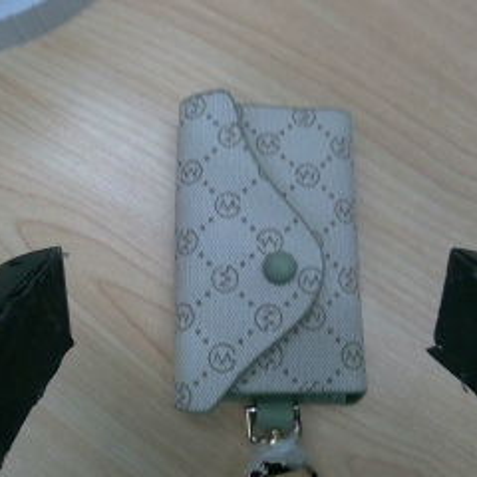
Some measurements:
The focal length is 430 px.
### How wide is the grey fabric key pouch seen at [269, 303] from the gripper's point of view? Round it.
~6 centimeters

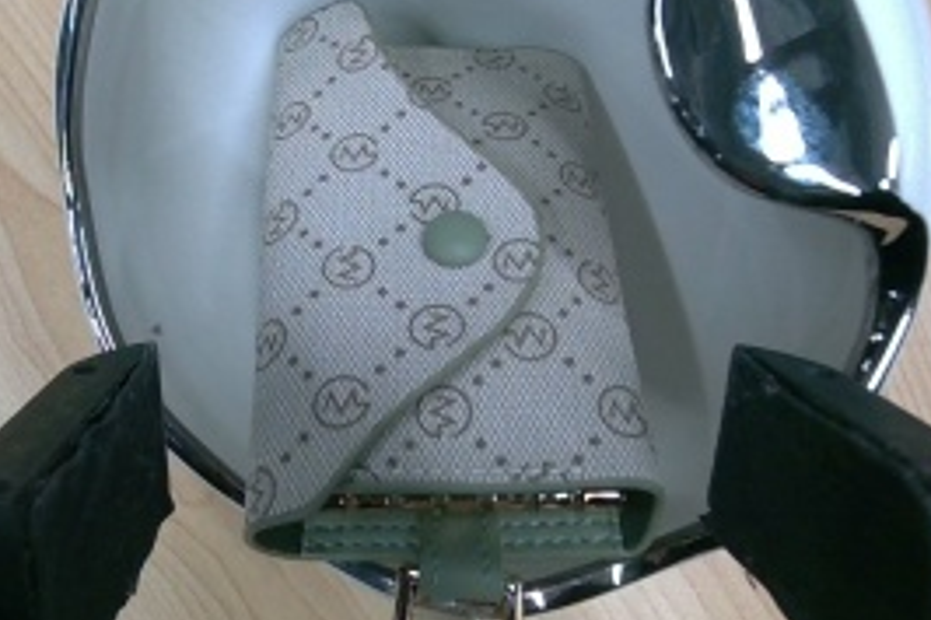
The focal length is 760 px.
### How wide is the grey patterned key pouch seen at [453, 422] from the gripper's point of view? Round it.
~6 centimeters

